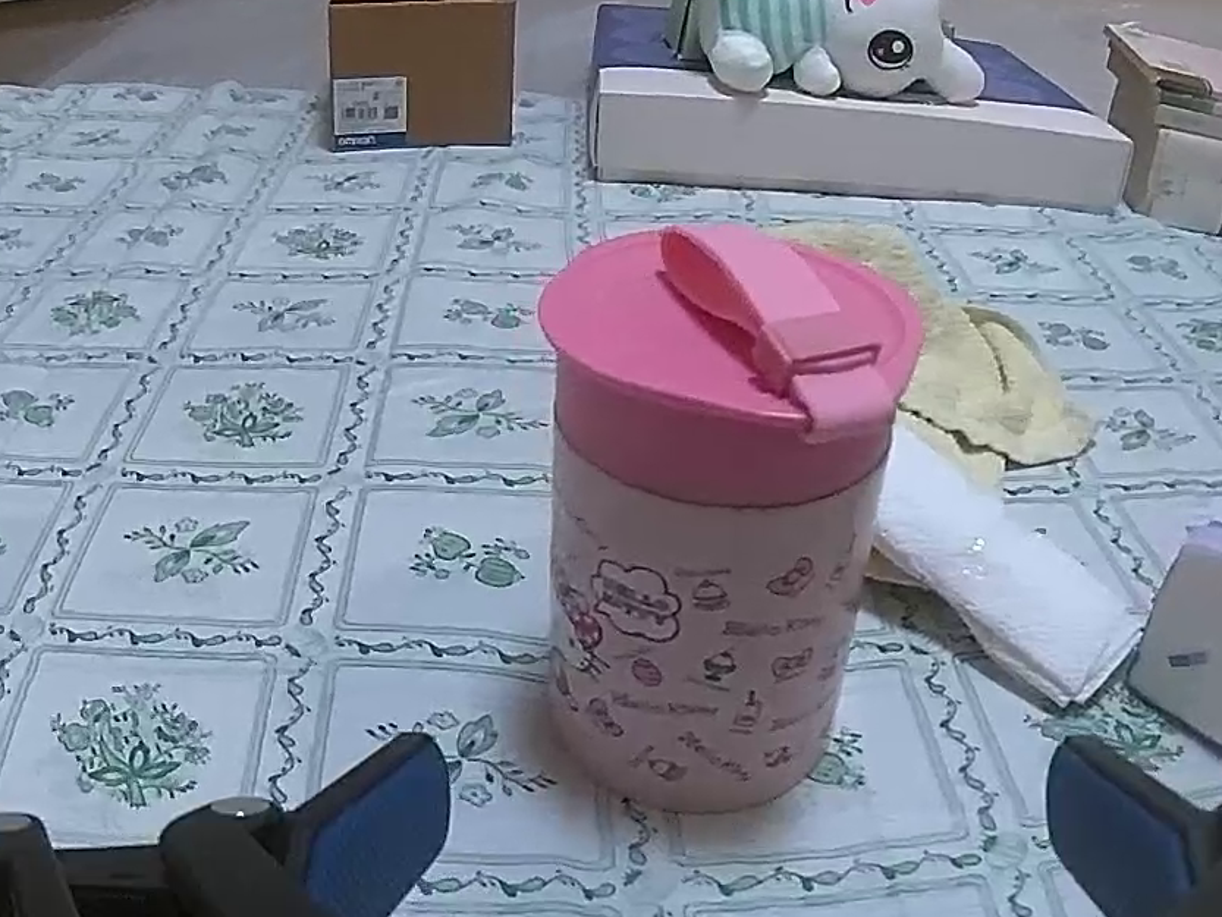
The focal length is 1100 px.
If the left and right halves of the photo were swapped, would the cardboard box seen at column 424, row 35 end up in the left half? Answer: No
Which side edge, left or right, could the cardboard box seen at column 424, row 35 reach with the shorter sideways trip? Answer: Left
